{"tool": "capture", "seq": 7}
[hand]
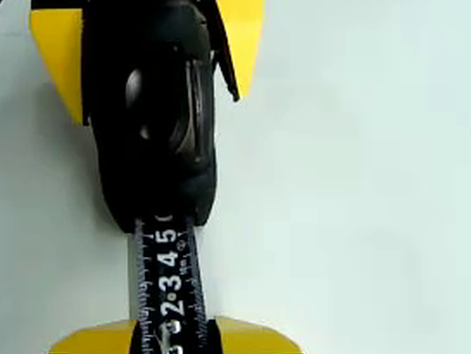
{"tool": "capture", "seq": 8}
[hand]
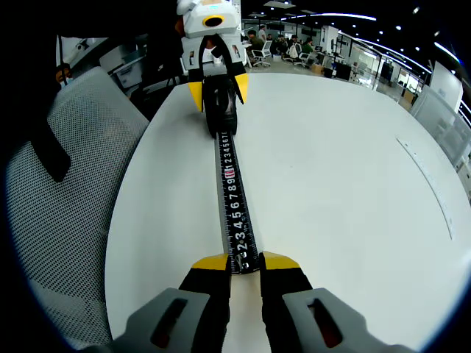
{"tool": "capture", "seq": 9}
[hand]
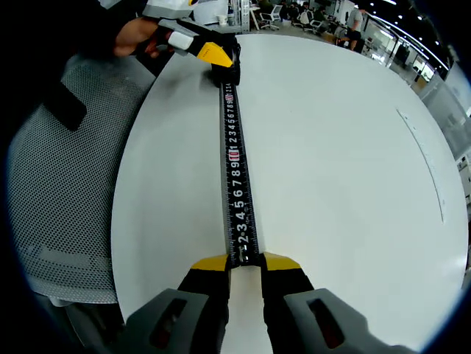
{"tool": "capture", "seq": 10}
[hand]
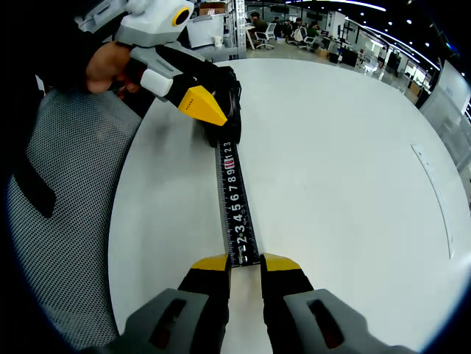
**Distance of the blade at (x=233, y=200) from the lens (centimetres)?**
13.8 centimetres.

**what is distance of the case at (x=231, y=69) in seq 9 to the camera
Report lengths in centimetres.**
19.2 centimetres.

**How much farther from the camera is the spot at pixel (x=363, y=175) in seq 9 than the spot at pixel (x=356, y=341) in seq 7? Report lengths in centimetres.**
2.1 centimetres.

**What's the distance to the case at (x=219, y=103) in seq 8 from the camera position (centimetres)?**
18.8 centimetres.

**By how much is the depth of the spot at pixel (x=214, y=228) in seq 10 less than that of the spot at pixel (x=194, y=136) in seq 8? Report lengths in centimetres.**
9.6 centimetres.

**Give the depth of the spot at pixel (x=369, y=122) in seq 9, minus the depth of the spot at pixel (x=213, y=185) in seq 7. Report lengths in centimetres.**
4.7 centimetres.

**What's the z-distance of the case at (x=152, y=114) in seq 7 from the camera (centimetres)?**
11.4 centimetres.

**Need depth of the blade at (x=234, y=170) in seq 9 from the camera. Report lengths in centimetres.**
14.4 centimetres.

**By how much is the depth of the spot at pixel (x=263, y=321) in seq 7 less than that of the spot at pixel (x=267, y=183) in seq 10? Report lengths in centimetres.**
3.0 centimetres.

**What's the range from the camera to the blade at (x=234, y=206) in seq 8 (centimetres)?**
13.9 centimetres.

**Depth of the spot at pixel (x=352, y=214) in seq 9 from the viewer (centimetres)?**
13.4 centimetres.

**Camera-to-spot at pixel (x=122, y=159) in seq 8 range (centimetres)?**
22.4 centimetres.

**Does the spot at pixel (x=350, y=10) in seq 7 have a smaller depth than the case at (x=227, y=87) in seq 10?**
No.

